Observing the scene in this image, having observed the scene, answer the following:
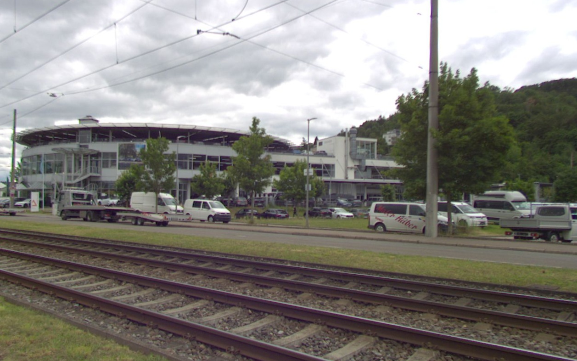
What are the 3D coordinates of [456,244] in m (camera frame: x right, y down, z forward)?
(5.62, 2.10, 16.22)

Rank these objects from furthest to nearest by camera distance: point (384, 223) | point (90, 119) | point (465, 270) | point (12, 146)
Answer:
1. point (90, 119)
2. point (12, 146)
3. point (384, 223)
4. point (465, 270)

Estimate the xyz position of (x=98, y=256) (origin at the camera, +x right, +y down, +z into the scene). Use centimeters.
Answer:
(-458, 179, 1053)

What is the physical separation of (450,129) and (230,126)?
55366 millimetres

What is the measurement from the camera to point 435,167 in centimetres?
2221

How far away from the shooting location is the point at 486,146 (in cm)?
2256

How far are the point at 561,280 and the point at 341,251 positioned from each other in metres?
4.39

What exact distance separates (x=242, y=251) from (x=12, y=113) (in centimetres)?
5772

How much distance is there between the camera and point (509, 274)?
8340 mm

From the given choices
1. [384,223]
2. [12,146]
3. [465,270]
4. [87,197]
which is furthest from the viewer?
[12,146]

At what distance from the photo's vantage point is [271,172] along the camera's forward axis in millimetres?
32524

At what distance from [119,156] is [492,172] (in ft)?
185

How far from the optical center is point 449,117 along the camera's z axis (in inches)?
885

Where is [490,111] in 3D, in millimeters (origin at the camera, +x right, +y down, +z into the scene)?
(9255, -3097, 22572)

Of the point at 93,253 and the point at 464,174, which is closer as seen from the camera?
the point at 93,253

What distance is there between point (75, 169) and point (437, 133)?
61.1 meters

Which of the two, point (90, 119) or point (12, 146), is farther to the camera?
point (90, 119)

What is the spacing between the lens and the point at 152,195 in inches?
1652

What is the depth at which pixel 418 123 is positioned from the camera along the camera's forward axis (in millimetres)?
22277

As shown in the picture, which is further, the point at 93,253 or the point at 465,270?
the point at 93,253

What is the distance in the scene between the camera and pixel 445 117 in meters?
22.5

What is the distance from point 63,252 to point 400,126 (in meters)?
17.1

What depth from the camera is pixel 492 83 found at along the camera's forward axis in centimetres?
2200
